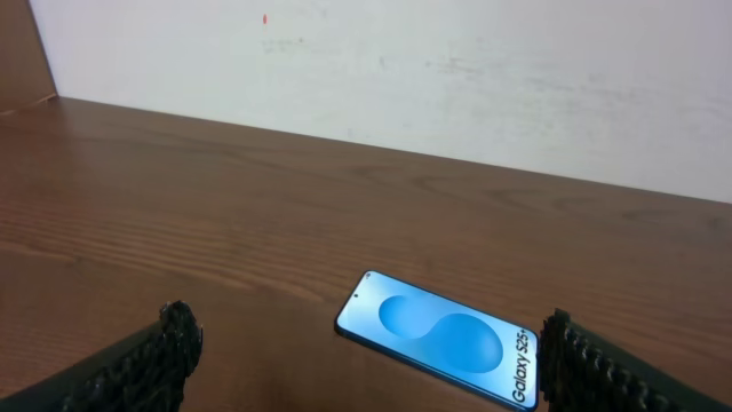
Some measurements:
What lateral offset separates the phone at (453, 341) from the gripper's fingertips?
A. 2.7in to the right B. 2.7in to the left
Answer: A
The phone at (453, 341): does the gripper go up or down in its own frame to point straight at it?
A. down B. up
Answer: A
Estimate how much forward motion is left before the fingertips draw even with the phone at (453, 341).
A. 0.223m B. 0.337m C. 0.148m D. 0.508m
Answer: C
